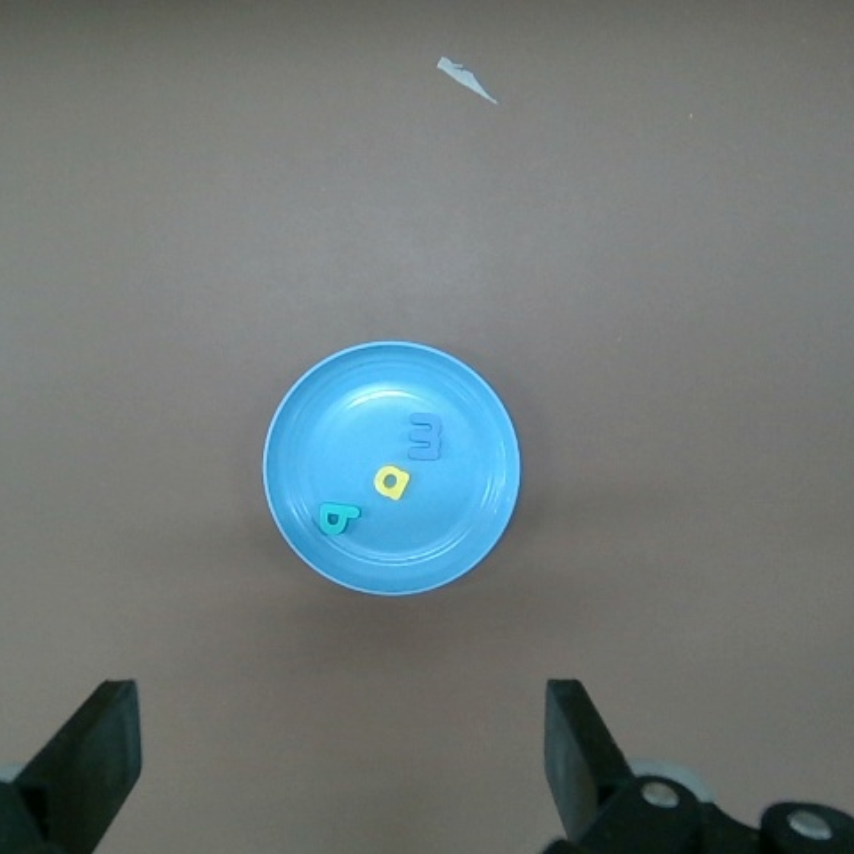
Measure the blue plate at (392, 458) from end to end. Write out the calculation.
Real span: about 19.6 cm
Edges: (264, 467), (518, 467)
Span in pixels = 518 - 264 = 254 px
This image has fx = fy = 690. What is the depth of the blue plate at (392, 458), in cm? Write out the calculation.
Depth = focal length * real span / span in pixels = 690 * 19.6 / 254 = 53.2 cm
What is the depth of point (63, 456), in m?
0.56
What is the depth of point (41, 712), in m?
0.58
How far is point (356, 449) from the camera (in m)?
0.55
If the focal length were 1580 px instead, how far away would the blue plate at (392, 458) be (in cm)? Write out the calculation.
Depth = focal length * real span / span in pixels = 1580 * 19.6 / 254 = 121.9 cm
